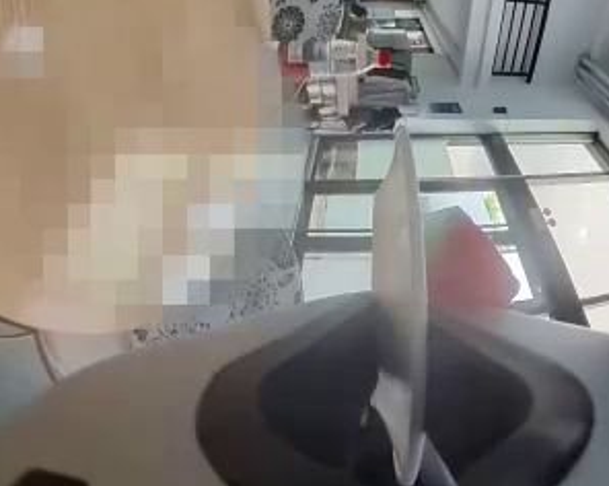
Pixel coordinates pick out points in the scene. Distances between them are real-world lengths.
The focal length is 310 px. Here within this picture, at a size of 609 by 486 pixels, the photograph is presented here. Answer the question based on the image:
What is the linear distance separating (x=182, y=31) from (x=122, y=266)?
21.4 centimetres

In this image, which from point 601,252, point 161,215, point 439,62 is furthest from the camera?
point 439,62

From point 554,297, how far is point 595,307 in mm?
433

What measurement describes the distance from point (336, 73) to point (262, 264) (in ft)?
1.447

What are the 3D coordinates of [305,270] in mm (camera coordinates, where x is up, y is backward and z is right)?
(-259, -3026, 7)

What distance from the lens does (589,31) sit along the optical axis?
8.295ft

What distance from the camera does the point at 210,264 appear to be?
0.380 meters

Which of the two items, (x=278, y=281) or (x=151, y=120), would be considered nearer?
(x=151, y=120)

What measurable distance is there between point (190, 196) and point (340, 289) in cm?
262.2

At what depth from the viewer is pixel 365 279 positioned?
2859mm

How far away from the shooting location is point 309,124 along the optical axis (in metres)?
3.586

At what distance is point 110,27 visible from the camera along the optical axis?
0.176 meters

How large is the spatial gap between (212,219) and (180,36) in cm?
20.4

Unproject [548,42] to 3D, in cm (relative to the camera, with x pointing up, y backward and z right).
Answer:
(276.1, -292.0, 350.6)

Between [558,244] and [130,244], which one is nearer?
[130,244]

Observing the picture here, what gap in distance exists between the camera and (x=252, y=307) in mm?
704

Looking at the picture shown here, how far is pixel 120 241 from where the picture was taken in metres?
0.233

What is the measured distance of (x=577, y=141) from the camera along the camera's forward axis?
299.8 cm

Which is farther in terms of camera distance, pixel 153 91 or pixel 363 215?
pixel 363 215

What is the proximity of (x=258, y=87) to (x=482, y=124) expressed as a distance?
3.795 metres

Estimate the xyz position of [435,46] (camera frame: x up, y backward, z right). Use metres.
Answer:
(3.421, -4.365, 2.227)

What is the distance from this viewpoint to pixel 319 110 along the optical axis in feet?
10.751

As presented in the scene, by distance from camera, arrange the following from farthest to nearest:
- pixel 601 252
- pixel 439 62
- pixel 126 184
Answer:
pixel 439 62, pixel 601 252, pixel 126 184
